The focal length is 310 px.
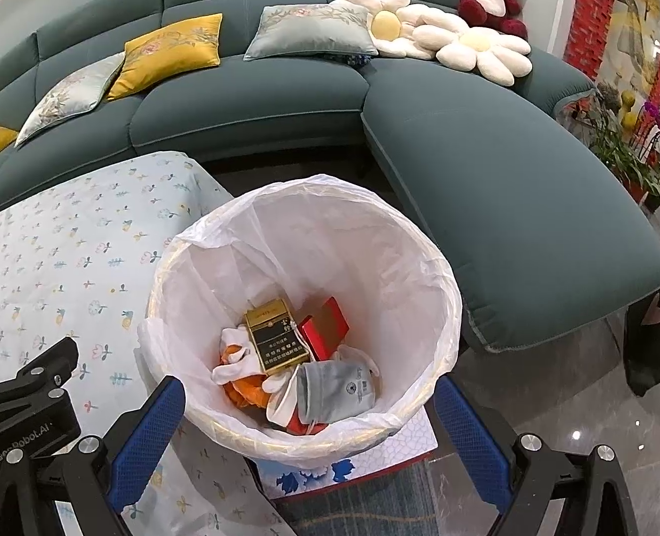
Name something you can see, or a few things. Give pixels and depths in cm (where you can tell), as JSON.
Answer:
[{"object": "lined bin", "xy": [428, 256], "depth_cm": 28.7}, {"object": "floor", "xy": [575, 411]}, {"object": "blue rug", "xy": [358, 516], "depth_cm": 47.1}]

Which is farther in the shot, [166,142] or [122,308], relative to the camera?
[166,142]

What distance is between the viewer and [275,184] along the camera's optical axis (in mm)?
316

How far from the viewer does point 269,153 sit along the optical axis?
1.175 m

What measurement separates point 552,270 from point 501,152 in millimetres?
293

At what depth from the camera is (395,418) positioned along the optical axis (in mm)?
177

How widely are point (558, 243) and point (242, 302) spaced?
51.0cm

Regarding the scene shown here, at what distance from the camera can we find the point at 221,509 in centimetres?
17.9

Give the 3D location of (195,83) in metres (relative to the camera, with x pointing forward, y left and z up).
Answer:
(0.755, 0.391, 0.571)

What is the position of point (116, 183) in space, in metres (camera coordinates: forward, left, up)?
(0.387, 0.327, 0.138)

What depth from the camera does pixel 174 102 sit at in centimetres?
71.5

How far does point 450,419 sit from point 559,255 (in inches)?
18.69

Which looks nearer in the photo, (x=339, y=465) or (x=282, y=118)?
(x=339, y=465)

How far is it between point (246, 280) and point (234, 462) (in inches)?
7.82

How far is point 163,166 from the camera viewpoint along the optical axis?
0.408m

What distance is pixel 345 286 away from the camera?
1.344 feet

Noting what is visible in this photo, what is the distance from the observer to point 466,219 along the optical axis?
0.473 metres

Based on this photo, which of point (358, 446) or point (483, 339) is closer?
point (358, 446)
